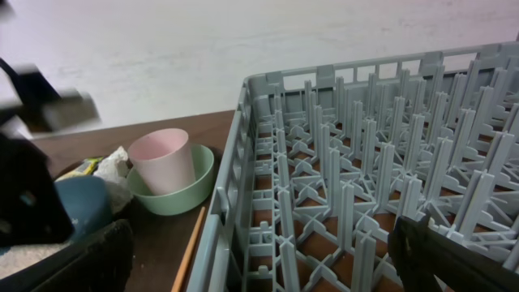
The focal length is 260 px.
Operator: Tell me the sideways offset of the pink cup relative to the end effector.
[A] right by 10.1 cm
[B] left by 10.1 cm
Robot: B
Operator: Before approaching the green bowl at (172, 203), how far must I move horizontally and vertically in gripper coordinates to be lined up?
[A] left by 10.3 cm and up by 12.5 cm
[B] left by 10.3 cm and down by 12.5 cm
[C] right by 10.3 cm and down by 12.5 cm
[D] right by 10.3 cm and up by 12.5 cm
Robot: B
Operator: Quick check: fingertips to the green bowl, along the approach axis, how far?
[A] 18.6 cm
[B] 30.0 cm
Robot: A
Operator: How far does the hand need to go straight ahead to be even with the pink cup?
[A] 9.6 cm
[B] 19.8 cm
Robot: B
